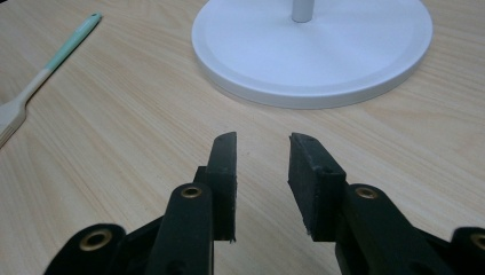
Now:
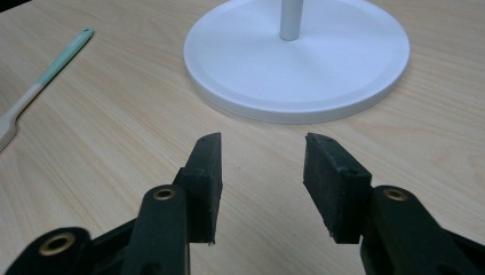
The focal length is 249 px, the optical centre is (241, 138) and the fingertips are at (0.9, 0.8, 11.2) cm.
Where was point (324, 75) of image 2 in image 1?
[338, 58]
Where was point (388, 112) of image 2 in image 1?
[407, 97]
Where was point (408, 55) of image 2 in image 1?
[431, 37]
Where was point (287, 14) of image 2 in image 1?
out of view
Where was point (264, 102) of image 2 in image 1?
[275, 86]
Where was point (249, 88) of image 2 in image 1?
[259, 72]
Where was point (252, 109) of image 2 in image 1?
[261, 94]
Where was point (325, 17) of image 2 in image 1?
out of view
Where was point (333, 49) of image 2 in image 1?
[348, 31]
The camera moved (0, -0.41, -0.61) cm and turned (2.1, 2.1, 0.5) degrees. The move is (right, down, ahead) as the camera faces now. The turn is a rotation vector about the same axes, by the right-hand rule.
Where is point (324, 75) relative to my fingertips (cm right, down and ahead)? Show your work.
Match in image 1: (338, 58)
Lens distortion: small
Corrected for the turn = (338, 58) rotated by (-2.1, -2.1, -0.5) degrees = (326, 68)
Parallax in y = 68 − 75 = -7 px, too small to triangulate
Estimated depth ≈ 20.2 cm
Right of the camera = (x − centre x) × depth ÷ focal length = (324 − 241) × 20.2 ÷ 249 = 6.7 cm
Down from the camera = (y − centre y) × depth ÷ focal length = (75 − 138) × 20.2 ÷ 249 = -5.1 cm
From the fingertips = (right, down, depth) − fingertips = (6.7, -5.1, 20.2) − (0.9, 0.8, 11.2) = (5.8, -5.9, 9.0) cm
Would closing now pinch that exact spot? no
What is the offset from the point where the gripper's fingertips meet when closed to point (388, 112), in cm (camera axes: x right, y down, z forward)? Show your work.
Match in image 1: (407, 97)
Lens distortion: small
Corrected for the turn = (407, 97) rotated by (-2.1, -2.1, -0.5) degrees = (393, 106)
Parallax in y = 106 − 112 = -6 px, too small to triangulate
Estimated depth ≈ 18.6 cm
Right of the camera = (x − centre x) × depth ÷ focal length = (388 − 241) × 18.6 ÷ 249 = 11.0 cm
Down from the camera = (y − centre y) × depth ÷ focal length = (112 − 138) × 18.6 ÷ 249 = -1.9 cm
From the fingertips = (right, down, depth) − fingertips = (11.0, -1.9, 18.6) − (0.9, 0.8, 11.2) = (10.1, -2.7, 7.4) cm
Would closing now pinch that exact spot? no
